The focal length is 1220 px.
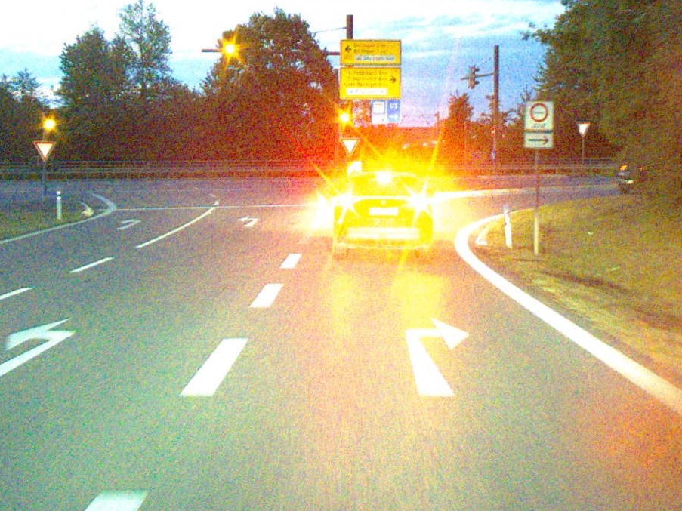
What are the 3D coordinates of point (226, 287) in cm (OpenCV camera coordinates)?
(-167, 44, 1781)

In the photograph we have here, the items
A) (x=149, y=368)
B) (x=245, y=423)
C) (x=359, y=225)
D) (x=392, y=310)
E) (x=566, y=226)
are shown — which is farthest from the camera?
(x=566, y=226)

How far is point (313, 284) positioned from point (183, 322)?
441cm

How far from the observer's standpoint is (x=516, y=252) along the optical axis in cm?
2590

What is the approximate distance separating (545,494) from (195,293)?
11.4 meters

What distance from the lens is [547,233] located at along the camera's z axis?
32.7 metres

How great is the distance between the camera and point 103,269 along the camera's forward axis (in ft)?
71.5

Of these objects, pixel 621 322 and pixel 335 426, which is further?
pixel 621 322

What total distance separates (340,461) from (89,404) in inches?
102

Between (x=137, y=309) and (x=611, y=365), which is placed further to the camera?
(x=137, y=309)

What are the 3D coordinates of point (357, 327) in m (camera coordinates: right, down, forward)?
(0.18, 0.75, 13.37)

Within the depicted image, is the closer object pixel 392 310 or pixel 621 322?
pixel 621 322

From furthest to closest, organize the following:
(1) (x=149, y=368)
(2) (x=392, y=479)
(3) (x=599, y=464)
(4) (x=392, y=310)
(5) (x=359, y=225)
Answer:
(5) (x=359, y=225) → (4) (x=392, y=310) → (1) (x=149, y=368) → (3) (x=599, y=464) → (2) (x=392, y=479)

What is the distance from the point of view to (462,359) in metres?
10.9

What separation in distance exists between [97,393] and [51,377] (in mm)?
1126

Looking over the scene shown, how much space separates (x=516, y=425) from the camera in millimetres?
8036

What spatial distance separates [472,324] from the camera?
44.4ft

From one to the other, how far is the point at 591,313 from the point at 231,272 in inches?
294

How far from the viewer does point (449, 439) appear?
7.59 metres

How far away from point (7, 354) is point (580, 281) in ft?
37.7

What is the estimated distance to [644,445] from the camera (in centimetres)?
744

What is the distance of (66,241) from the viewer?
101 feet

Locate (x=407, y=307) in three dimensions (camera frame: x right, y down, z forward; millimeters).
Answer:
(824, 615, 15178)
